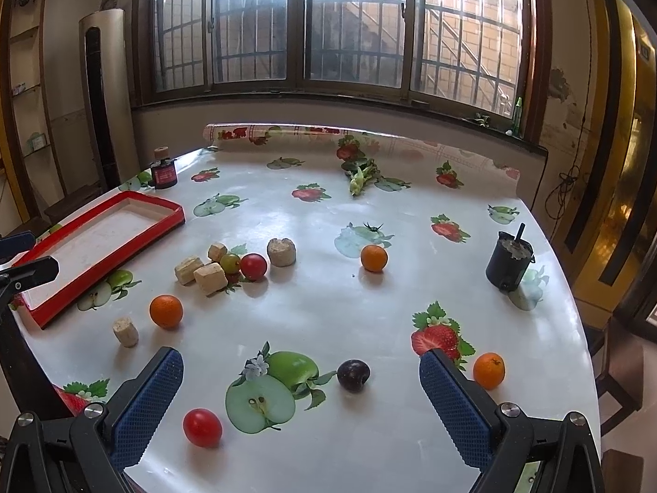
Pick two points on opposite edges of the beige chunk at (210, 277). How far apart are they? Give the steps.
True span ≈ 3.3 cm
Edges: (198, 284), (223, 271)
Span in the image = sqrt((223 - 198)^2 + (284 - 271)^2) = 28 px
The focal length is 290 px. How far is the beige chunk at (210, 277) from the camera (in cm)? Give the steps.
Depth = focal length * true span / span in the image = 290 * 3.3 / 28 = 34.2 cm
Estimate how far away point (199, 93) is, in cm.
164.3
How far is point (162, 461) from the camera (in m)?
0.17
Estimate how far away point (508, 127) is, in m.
1.00
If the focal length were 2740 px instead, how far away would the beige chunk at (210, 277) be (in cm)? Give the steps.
Depth = focal length * true span / span in the image = 2740 * 3.3 / 28 = 322.9 cm
